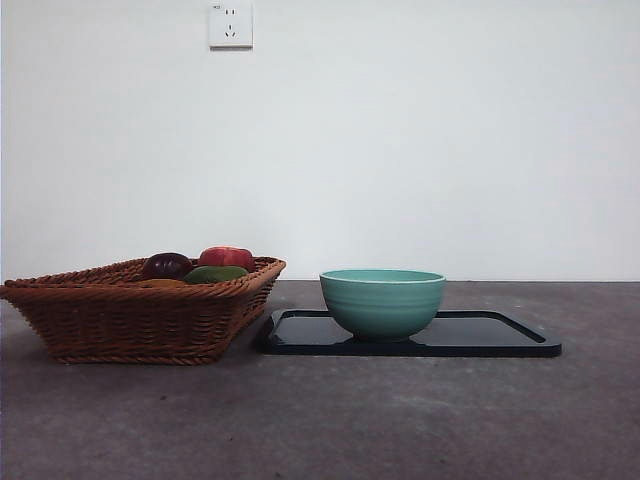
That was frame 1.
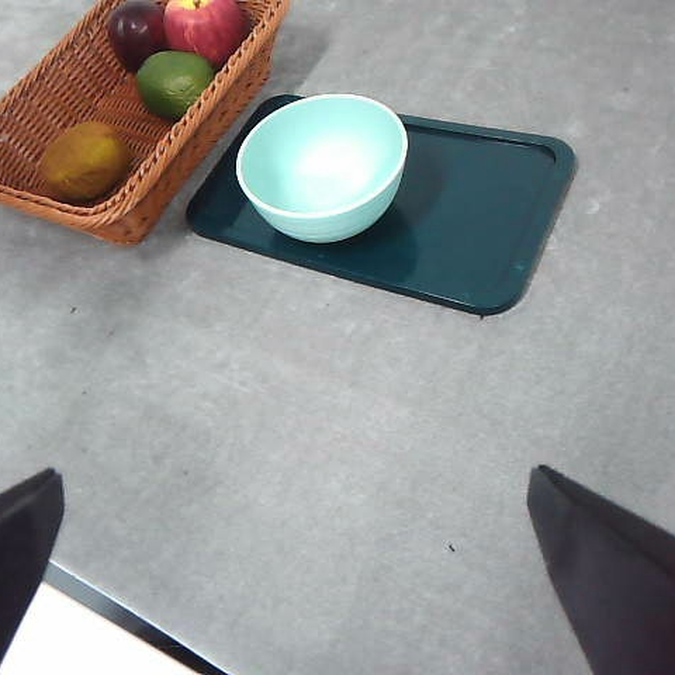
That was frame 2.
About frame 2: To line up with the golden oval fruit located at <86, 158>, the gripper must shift left.
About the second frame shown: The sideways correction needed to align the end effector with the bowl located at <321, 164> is 20 mm right.
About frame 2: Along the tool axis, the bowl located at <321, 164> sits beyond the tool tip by 404 mm.
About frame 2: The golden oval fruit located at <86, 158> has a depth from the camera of 501 mm.
